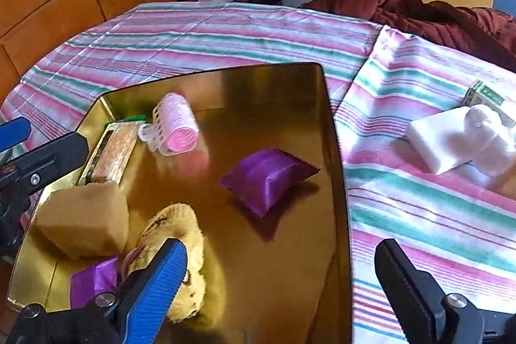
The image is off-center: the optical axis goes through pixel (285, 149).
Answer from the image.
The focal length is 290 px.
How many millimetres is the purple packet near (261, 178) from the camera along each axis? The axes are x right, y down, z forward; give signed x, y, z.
(-14, 13, 217)

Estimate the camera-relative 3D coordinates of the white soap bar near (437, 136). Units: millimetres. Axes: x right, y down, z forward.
(149, -24, 240)

